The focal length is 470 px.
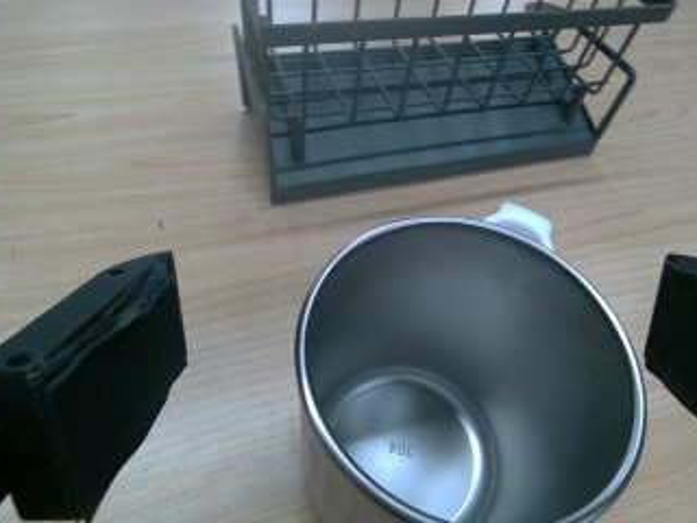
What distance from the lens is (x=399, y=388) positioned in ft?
0.627

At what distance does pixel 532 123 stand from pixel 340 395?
23.3 cm

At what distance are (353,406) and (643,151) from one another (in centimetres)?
29.7

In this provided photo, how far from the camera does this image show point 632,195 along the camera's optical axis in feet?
1.011

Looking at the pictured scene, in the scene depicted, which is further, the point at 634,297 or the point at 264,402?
the point at 634,297

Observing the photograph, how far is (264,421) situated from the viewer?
0.663ft

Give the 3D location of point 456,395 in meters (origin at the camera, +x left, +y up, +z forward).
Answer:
(-0.043, -0.054, 0.187)

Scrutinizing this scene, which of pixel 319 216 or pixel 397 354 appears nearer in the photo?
pixel 397 354

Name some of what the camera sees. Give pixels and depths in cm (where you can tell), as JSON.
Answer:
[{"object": "handle", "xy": [519, 214]}, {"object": "mug", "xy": [471, 371], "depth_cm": 18.1}]

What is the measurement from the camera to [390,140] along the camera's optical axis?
0.292 meters

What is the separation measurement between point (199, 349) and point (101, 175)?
0.436 ft

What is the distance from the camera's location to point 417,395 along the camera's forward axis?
0.190m

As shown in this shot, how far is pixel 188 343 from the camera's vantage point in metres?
0.221

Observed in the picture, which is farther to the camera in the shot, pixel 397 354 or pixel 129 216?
pixel 129 216

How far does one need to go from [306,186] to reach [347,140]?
0.133ft

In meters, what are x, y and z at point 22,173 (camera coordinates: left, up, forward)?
(0.187, 0.051, 0.277)

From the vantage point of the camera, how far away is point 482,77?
12.35 inches

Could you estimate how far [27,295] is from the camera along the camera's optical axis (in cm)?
23.0
